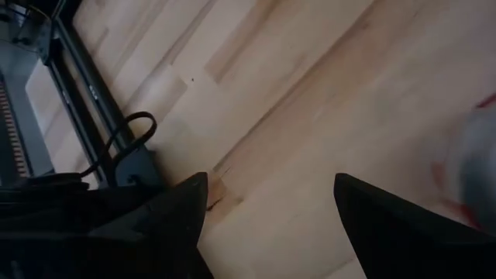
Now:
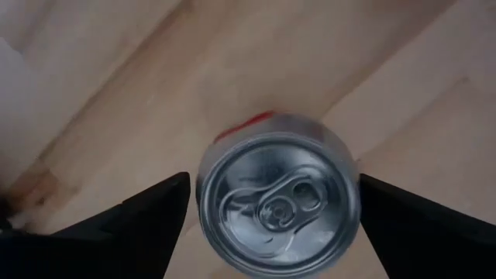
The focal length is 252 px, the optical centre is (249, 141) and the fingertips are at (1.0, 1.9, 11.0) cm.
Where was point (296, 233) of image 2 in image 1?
out of view
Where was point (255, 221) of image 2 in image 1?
out of view
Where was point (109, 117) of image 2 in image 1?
[278, 131]
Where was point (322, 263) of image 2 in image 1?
out of view
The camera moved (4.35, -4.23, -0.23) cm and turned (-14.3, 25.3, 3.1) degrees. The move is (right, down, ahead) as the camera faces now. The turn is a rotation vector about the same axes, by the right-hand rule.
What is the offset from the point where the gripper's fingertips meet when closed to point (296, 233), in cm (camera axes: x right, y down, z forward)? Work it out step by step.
In image 1: out of view, so can't triangulate
Depth by eye: about 9.2 cm
Right of the camera = (x - centre x) * depth / focal length = (296 - 249) * 9.2 / 252 = 1.7 cm
Down from the camera = (y - centre y) * depth / focal length = (233 - 141) * 9.2 / 252 = 3.4 cm
From the fingertips = (right, down, depth) - fingertips = (1.7, 3.4, 9.2) - (1.0, 1.9, 11.0) = (0.7, 1.5, -1.8) cm
Between the fingers? yes
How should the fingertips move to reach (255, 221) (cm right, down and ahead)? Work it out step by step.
In image 1: out of view, so can't triangulate
Depth by eye: about 9.2 cm
Right of the camera = (x - centre x) * depth / focal length = (255 - 249) * 9.2 / 252 = 0.2 cm
Down from the camera = (y - centre y) * depth / focal length = (221 - 141) * 9.2 / 252 = 2.9 cm
From the fingertips = (right, down, depth) - fingertips = (0.2, 2.9, 9.2) - (1.0, 1.9, 11.0) = (-0.8, 1.0, -1.8) cm
Between the fingers? yes
